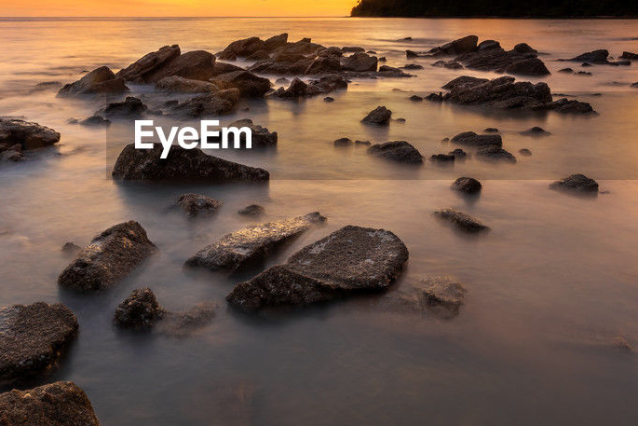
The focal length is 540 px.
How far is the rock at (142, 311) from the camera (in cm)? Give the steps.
Endpoints: (114, 311), (165, 311)
True span ≈ 33.3 cm
Apparent span = 165 - 114 = 51 px
Depth = focal length * true span / apparent span = 540 * 33.3 / 51 = 352.6 cm
